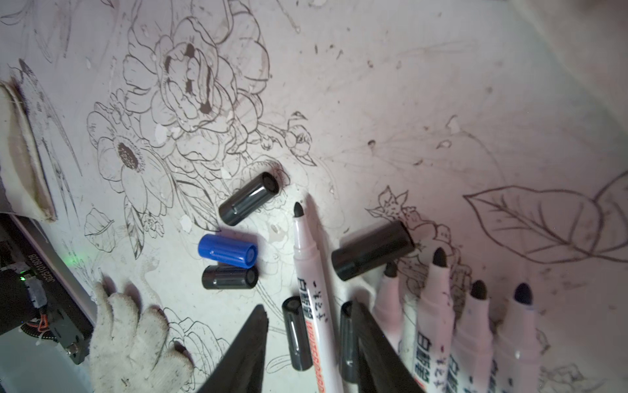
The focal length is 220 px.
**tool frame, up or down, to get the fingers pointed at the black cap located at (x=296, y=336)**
down

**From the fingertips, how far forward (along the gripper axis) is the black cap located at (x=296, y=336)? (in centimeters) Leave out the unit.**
1.2

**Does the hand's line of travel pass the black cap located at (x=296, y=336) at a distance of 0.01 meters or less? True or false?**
false

